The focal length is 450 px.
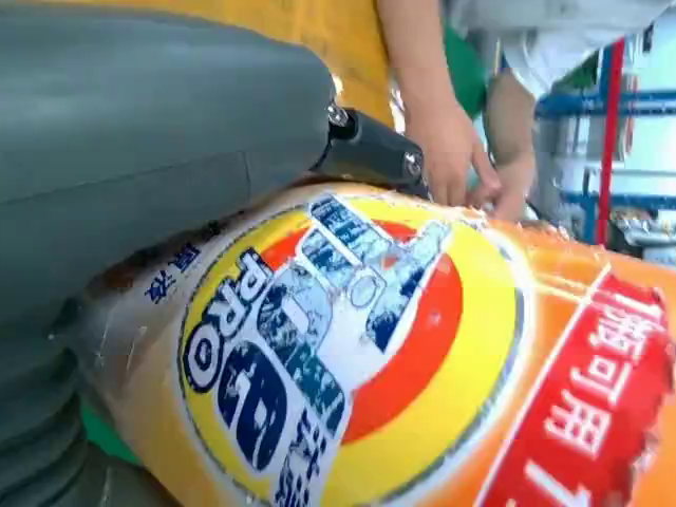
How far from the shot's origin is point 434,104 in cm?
45.0

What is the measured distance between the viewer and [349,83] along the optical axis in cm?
45.4

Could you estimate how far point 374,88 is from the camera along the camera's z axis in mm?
482

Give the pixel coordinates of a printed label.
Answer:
[353,338]

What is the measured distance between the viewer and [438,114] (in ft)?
1.477
